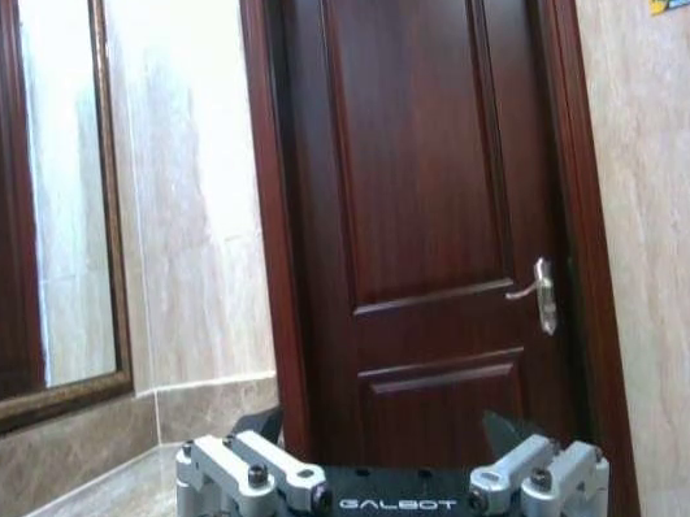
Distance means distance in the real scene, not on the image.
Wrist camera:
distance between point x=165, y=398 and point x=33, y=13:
101.3 cm
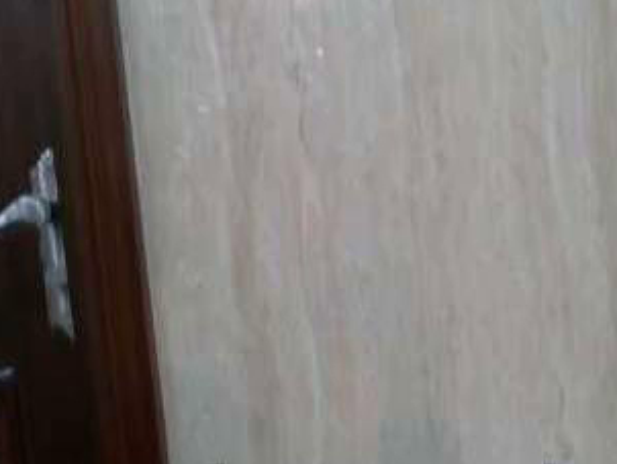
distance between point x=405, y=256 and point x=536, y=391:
15.4 cm
